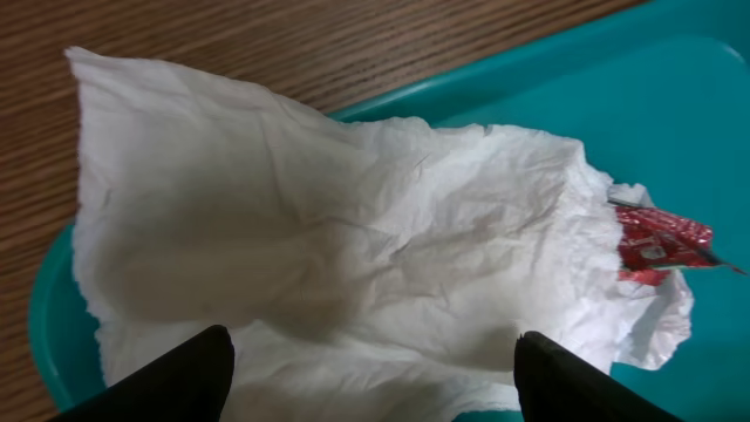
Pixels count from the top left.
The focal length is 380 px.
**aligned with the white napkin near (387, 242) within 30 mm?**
Yes.

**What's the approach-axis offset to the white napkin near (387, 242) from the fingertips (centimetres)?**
2.8 cm.

